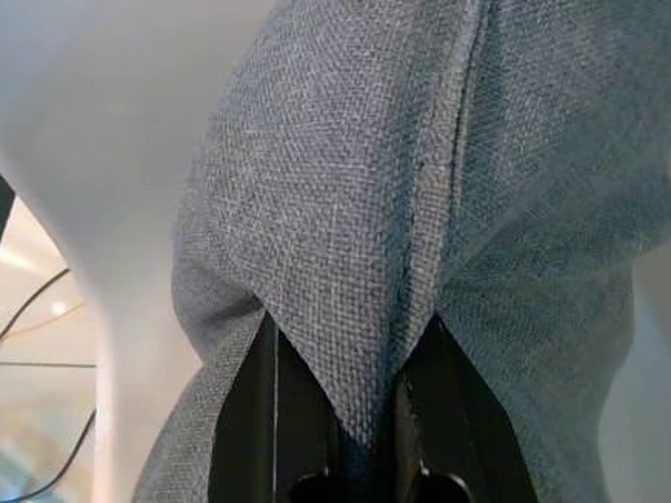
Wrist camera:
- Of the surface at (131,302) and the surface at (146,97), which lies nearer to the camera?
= surface at (146,97)
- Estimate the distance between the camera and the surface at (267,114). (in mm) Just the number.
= 93
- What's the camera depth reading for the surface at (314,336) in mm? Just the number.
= 76
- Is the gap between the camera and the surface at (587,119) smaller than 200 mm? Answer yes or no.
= yes
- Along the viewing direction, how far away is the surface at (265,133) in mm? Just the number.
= 91
